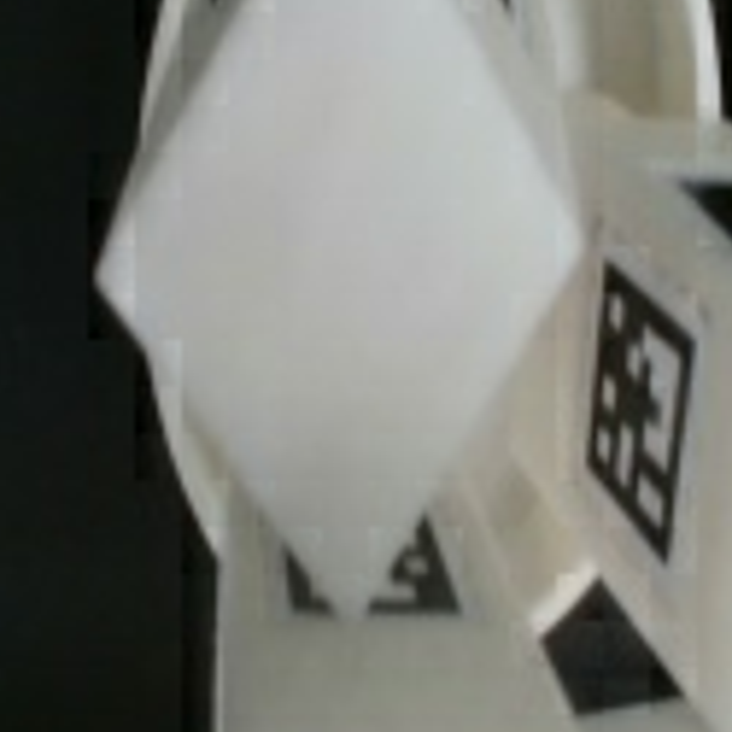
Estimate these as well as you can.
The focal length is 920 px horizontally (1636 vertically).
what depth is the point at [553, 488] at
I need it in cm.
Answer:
About 16.6cm from the camera.
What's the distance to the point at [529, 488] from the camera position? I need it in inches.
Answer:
Approximately 7.5in.
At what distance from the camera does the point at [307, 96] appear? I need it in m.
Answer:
Approximately 0.093m.
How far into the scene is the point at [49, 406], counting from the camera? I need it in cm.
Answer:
19.0cm or so.
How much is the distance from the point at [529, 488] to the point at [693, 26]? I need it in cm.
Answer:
The distance is about 6.0cm.
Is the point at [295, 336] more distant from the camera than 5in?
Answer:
Nope.
